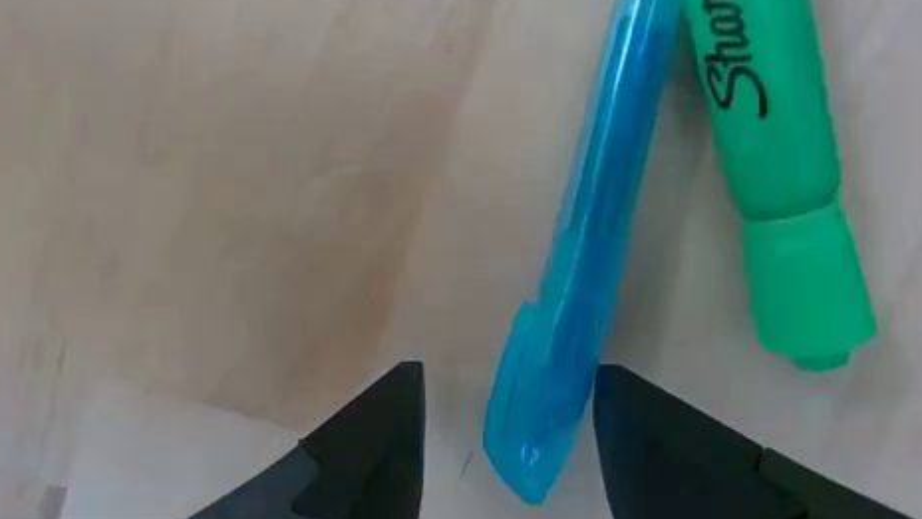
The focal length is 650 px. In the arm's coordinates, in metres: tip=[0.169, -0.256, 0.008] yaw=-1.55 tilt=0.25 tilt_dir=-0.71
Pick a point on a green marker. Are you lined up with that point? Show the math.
Green marker: pixel (771, 142)
Where the gripper would land: (521, 399)
Offset right in the picture: about 0.036 m
Offset up in the picture: about 0.042 m
Picture right, in the arm's axes = (cos(yaw), sin(yaw)) = (cos(-1.55), sin(-1.55)) = (0.021, -1.000)
Picture up, in the arm's axes = (-sin(yaw), cos(yaw)) = (1.000, 0.021)
Move = offset right * picture right + offset up * picture up = 0.036 * (0.021, -1.000) + 0.042 * (1.000, 0.021) = (0.043, -0.035) m
Target = tip + move = (0.169, -0.256) + (0.043, -0.035) = (0.212, -0.291) m
Distance to move = sqrt(0.043^2 + (-0.035)^2) = 0.055 m
Lined up (within 0.02 m)? 0.055 >= 0.02, so no
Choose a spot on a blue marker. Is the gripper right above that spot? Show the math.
Blue marker: pixel (573, 329)
Where the gripper would land: (521, 399)
Offset right in the picture: about 0.008 m
Offset up in the picture: about 0.013 m
Picture right, in the arm's axes = (cos(yaw), sin(yaw)) = (cos(-1.55), sin(-1.55)) = (0.021, -1.000)
Picture up, in the arm's axes = (-sin(yaw), cos(yaw)) = (1.000, 0.021)
Move = offset right * picture right + offset up * picture up = 0.008 * (0.021, -1.000) + 0.013 * (1.000, 0.021) = (0.013, -0.008) m
Target = tip + move = (0.169, -0.256) + (0.013, -0.008) = (0.182, -0.264) m
Distance to move = sqrt(0.013^2 + (-0.008)^2) = 0.015 m
Lined up (within 0.02 m)? 0.015 < 0.02, so yes
